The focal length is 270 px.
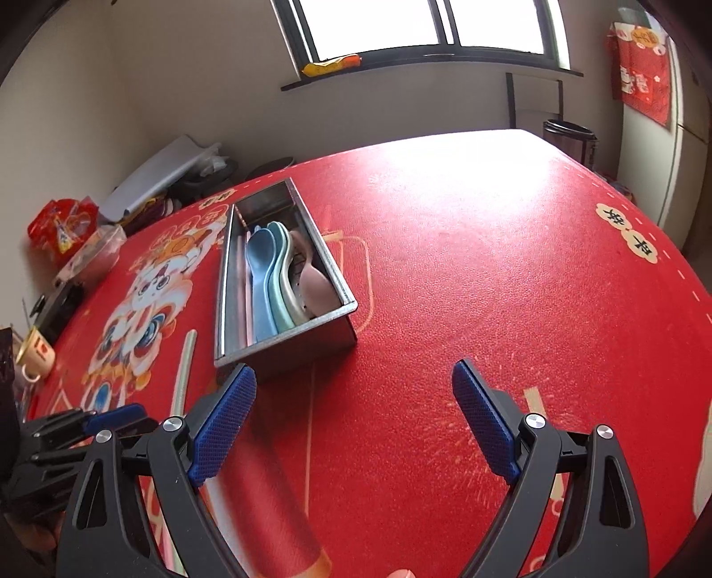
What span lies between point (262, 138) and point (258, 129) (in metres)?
0.052

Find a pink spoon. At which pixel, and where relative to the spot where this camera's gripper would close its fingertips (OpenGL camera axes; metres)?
[314, 285], offset (-0.027, 0.044, -0.067)

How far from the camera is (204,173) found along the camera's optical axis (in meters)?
0.946

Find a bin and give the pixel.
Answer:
[570,138]

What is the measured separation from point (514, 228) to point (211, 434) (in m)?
0.283

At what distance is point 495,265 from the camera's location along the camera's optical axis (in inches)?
8.15

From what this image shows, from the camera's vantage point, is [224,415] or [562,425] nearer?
[224,415]

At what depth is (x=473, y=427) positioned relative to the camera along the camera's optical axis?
3.43 inches

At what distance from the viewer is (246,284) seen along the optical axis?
24.9 centimetres

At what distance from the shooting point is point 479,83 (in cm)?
88.2

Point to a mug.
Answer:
[36, 351]

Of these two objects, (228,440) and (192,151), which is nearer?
(228,440)

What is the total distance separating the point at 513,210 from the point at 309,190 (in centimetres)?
29.7

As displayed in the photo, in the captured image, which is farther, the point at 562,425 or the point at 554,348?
the point at 554,348

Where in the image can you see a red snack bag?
(62, 222)

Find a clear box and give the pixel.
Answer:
(89, 254)

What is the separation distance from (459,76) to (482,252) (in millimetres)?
1210

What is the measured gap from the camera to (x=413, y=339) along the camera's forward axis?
0.181 metres

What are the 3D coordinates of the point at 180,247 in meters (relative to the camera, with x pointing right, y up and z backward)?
(-0.296, 0.083, -0.408)

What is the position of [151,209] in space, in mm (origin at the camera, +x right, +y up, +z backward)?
(-704, 304, -747)

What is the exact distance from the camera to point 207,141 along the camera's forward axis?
3.498ft

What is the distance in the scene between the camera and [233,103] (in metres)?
0.955
